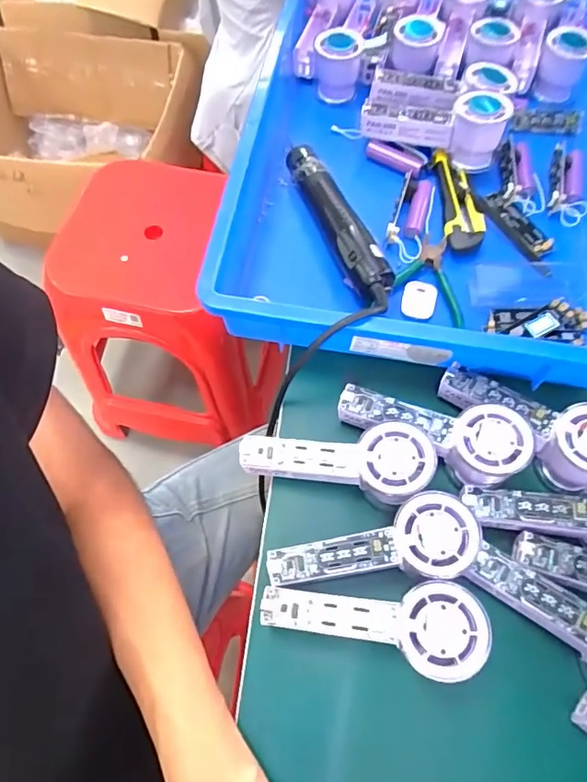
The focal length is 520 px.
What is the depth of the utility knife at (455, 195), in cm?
53.5
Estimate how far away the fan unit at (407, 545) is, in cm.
37.9
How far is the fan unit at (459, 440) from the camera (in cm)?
41.4
